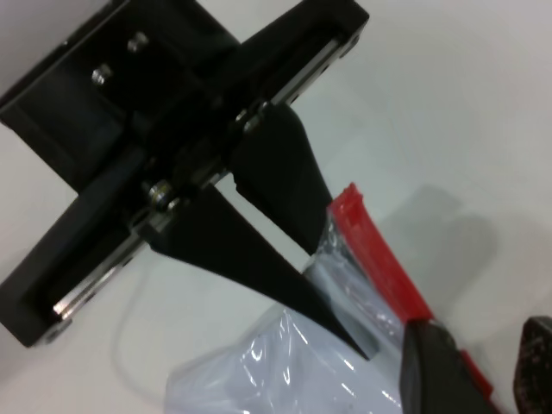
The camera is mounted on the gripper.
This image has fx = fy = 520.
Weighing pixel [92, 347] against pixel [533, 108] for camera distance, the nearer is pixel [533, 108].
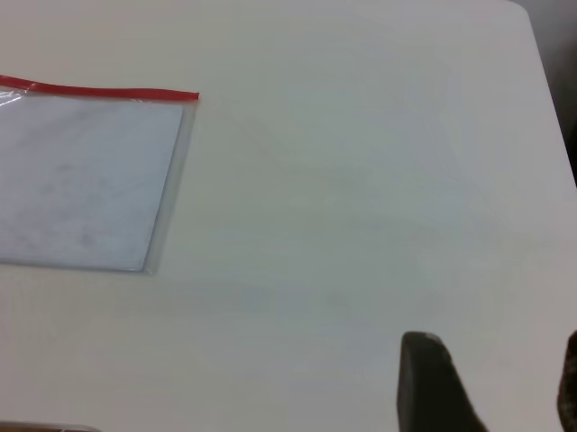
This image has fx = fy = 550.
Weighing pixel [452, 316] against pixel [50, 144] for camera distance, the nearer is pixel [452, 316].
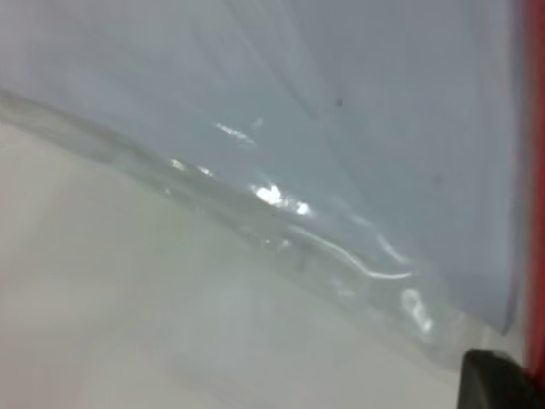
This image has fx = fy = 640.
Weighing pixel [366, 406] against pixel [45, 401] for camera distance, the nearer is pixel [366, 406].
